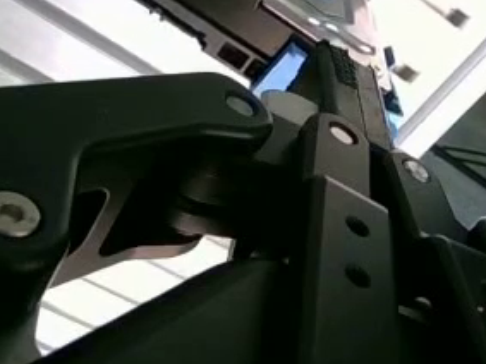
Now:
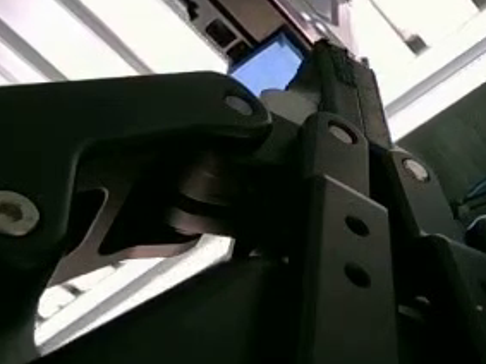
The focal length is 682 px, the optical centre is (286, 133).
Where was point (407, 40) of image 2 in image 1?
[447, 15]
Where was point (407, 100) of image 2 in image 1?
[461, 75]
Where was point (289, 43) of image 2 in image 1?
[300, 51]
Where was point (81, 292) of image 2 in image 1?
hidden
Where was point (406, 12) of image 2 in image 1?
out of view
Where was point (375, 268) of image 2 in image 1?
on the gripper
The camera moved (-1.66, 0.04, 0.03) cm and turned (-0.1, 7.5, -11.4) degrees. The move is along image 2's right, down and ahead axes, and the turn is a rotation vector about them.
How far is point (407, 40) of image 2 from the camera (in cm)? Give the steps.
Same point in image 1: (447, 15)
Lens distortion: small
With the camera's turn undone = (447, 15) rotated by (0.1, -7.5, 11.4) degrees = (375, 41)
Disparity in x = 375 - 407 = -32 px
Pixels from centre = 375 - 286 = 89 px
Depth = (focal length * move right - pixels from centre * move ahead) / disparity = (682 * (-1.66) - 89 * 0.03) / (-32) = (-1132.12 - 2.67) / (-32) = -1134.79 / (-32) = 35.5 cm
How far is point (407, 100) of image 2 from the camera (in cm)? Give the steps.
Same point in image 1: (461, 75)
Lens distortion: small
With the camera's turn undone = (461, 75) rotated by (0.1, -7.5, 11.4) degrees = (377, 101)
Disparity in x = 377 - 407 = -30 px
Pixels from centre = 377 - 286 = 91 px
Depth = (focal length * move right - pixels from centre * move ahead) / disparity = (682 * (-1.66) - 91 * 0.03) / (-30) = (-1132.12 - 2.73) / (-30) = -1134.85 / (-30) = 37.8 cm
